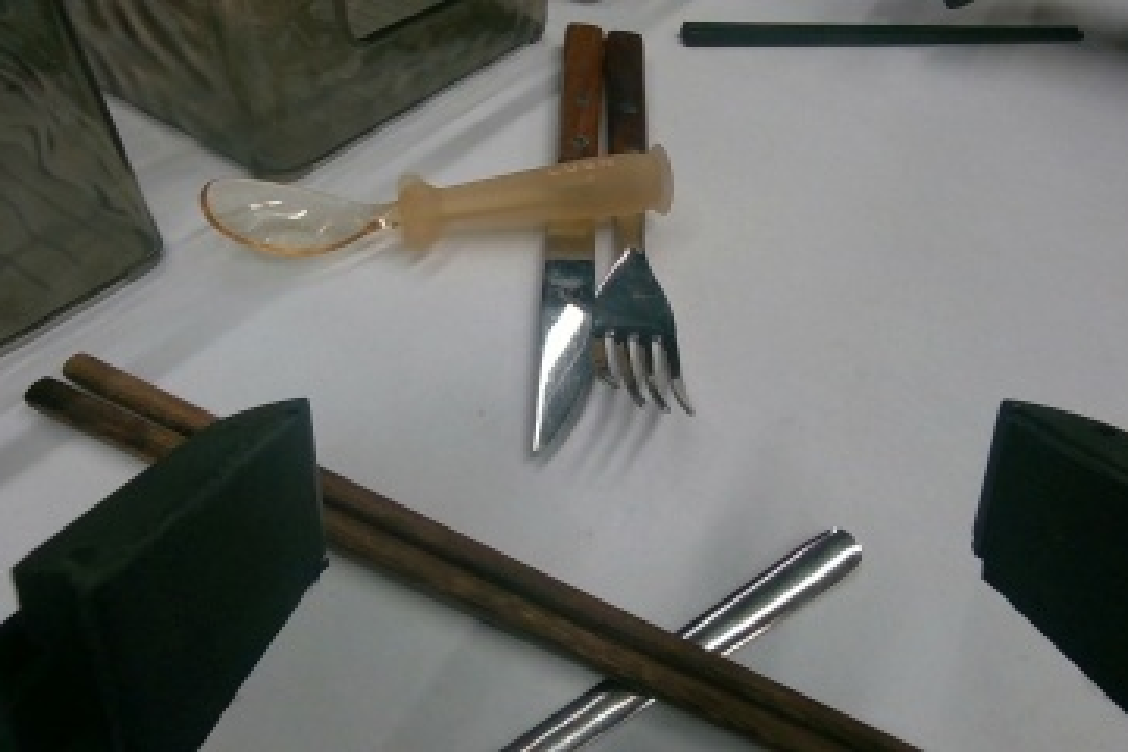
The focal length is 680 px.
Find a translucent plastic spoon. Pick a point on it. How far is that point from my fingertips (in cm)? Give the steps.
Where the fingertips would meet: pixel (644, 421), depth ≈ 11.4 cm
Translucent plastic spoon: pixel (289, 220), depth ≈ 19.5 cm
Ahead = object depth - fingertip depth = 19.5 - 11.4 = 8.1 cm
Right of the fingertips ≈ -9.5 cm
Down from the fingertips ≈ -5.2 cm
Distance = √(ahead² + right² + down²) = √(8.1² + (-9.5)² + (-5.2)²) = 13.5 cm
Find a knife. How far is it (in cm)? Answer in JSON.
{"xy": [568, 236], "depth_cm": 20.1}
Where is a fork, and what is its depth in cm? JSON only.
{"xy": [634, 314], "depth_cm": 18.7}
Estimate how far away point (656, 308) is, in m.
0.190
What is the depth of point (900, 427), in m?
0.179
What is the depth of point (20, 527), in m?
0.132
